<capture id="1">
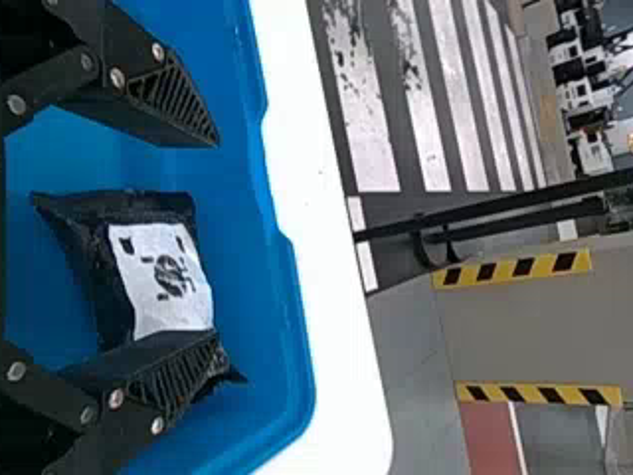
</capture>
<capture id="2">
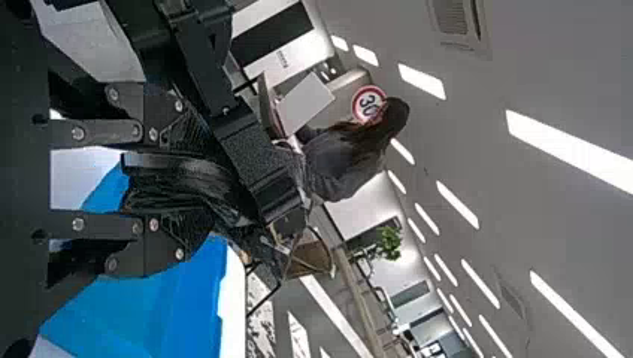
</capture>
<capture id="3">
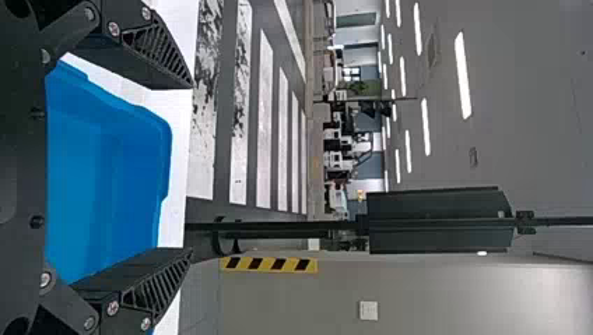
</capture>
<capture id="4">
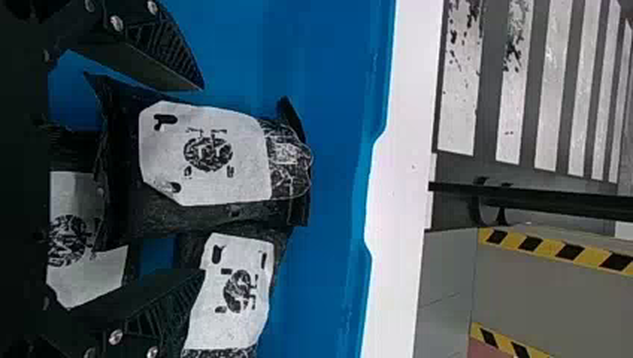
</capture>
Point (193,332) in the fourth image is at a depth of 0.2 metres.
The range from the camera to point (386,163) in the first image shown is 2.1 metres.
